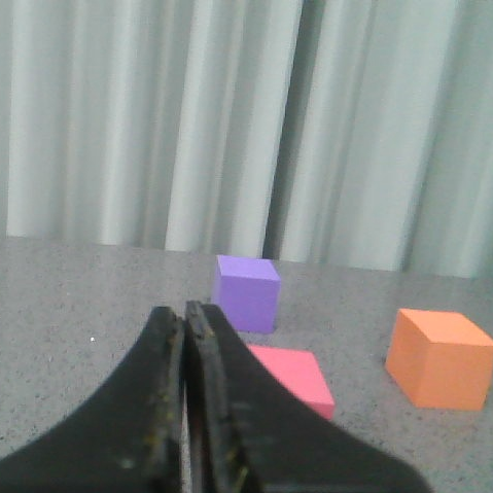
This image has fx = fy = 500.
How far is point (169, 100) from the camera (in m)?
0.715
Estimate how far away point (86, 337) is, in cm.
47.5
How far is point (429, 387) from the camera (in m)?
0.422
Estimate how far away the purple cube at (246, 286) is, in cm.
54.1
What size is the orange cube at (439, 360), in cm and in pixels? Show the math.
Actual size ≈ 8.9 cm
Edges: (431, 406), (449, 311)
Size in pixels = √((449 − 431)² + (406 − 311)²) = 97 px
